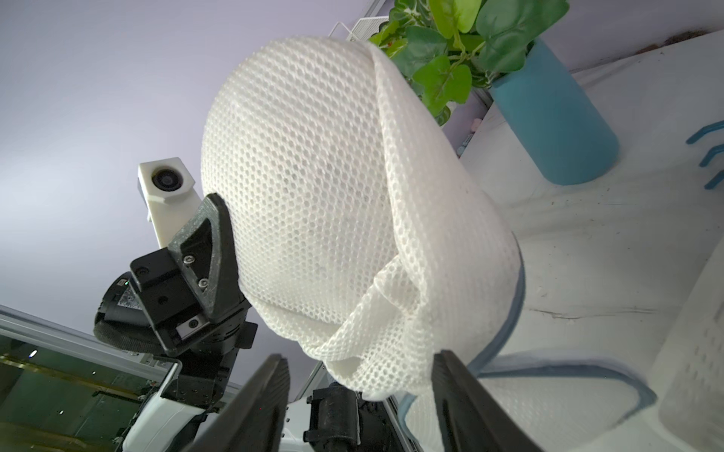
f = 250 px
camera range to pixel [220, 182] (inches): 5.5
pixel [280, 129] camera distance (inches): 4.4
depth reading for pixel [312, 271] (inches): 5.1
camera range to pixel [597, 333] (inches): 11.7
